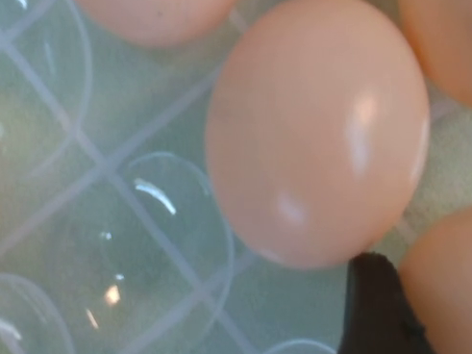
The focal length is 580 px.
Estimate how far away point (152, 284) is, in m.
0.148
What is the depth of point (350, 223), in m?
0.108
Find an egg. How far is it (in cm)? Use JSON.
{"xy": [315, 127], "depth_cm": 10.5}
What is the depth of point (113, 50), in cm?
14.7
